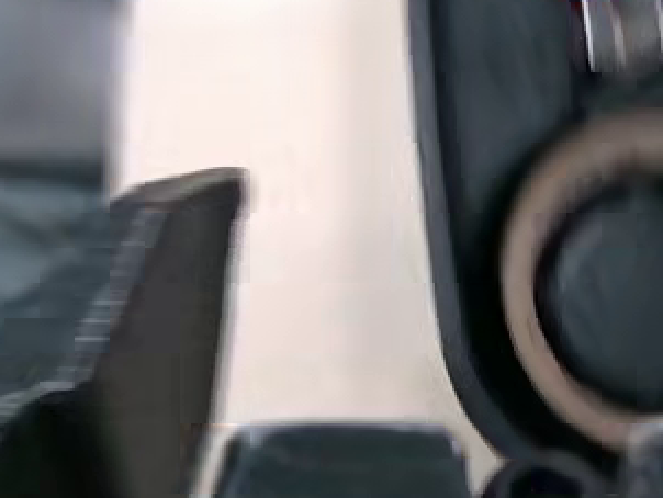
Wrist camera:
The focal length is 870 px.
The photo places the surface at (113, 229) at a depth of 78 mm.
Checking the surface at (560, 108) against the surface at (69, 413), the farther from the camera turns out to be the surface at (560, 108).
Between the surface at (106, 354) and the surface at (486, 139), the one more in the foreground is the surface at (106, 354).
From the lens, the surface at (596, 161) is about 134 mm away.
